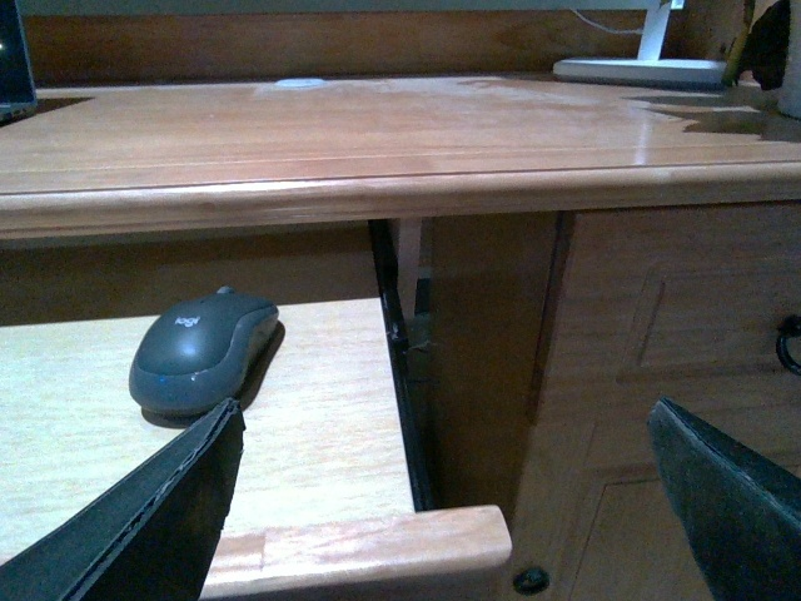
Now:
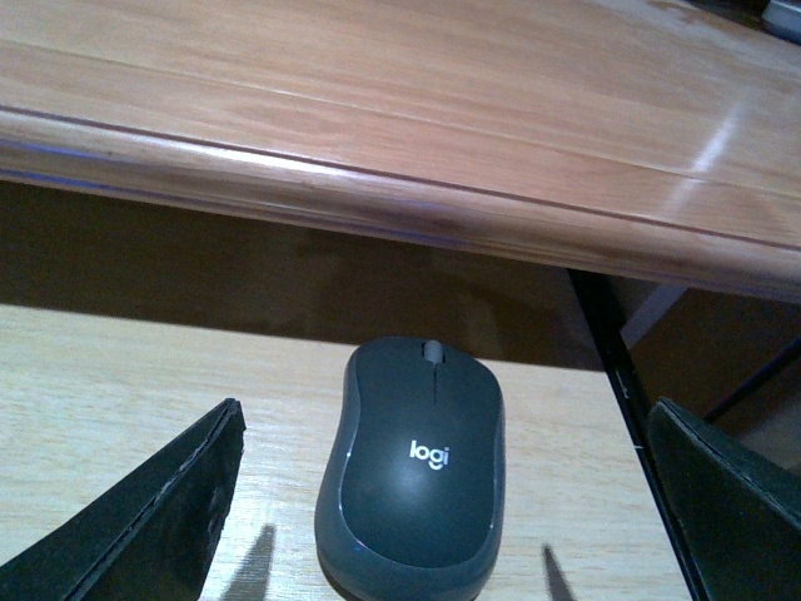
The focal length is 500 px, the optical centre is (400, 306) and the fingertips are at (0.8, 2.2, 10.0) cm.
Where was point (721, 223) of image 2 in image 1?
[384, 172]
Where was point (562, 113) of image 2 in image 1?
[311, 146]
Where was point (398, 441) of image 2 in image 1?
[172, 320]
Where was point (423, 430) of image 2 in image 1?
[188, 312]
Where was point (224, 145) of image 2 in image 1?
[74, 190]
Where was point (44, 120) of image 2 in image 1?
out of view
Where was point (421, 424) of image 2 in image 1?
[188, 311]
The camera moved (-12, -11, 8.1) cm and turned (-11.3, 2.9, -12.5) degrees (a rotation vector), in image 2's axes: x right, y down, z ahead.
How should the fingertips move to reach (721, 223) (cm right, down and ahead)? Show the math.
Same point in image 1: (384, 172)
Lens distortion: small
Without the rotation = (384, 172) rotated by (11.3, -2.9, 12.5) degrees = (400, 56)
Disparity in x = 400 - 721 = -321 px
Pixels from centre = 400 - 400 = 0 px
Depth = (focal length · move right - pixels from centre · move ahead) / disparity = (500 · (-12) - 0 · 8.1) / (-321) = (-6000 - 0) / (-321) = -6000 / (-321) = 18.7 cm
Right of the camera = (x - centre x) · depth / focal length = (721 - 400) · 18.7 / 500 = 12.0 cm
Down from the camera = (y - centre y) · depth / focal length = (223 - 306) · 18.7 / 500 = -3.1 cm
Offset = (right, down, depth) - fingertips = (12.0, -3.1, 18.7) - (0.8, 2.2, 10.0) = (11.2, -5.3, 8.7) cm
Is that point where the fingertips would close? no
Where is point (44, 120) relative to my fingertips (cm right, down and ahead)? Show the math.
Same point in image 1: out of view, so can't triangulate
Depth ≈ 14.3 cm
Right of the camera = (x - centre x) · depth / focal length = (44 - 400) · 14.3 / 500 = -10.2 cm
Down from the camera = (y - centre y) · depth / focal length = (120 - 306) · 14.3 / 500 = -5.3 cm
Offset = (right, down, depth) - fingertips = (-10.2, -5.3, 14.3) - (0.8, 2.2, 10.0) = (-11.0, -7.5, 4.3) cm
Is that point where the fingertips would close? no
